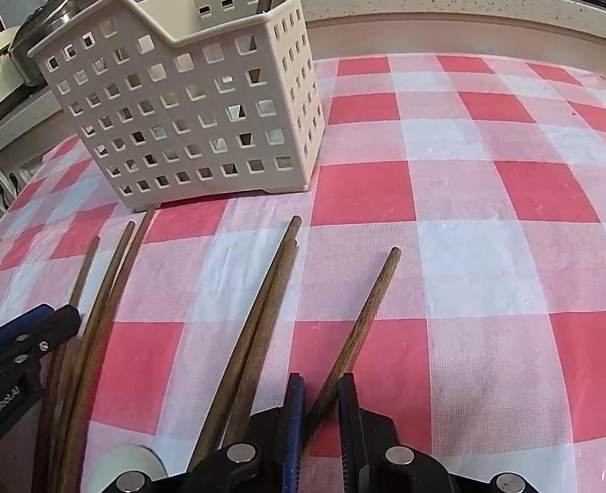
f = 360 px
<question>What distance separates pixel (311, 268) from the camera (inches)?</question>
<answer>6.7</answer>
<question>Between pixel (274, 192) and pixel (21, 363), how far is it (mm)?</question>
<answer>166</answer>
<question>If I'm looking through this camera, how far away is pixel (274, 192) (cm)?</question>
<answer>21.8</answer>
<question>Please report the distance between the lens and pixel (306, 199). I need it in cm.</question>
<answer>20.8</answer>
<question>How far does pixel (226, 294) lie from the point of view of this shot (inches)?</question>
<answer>6.8</answer>
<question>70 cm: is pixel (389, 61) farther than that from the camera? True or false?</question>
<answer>false</answer>
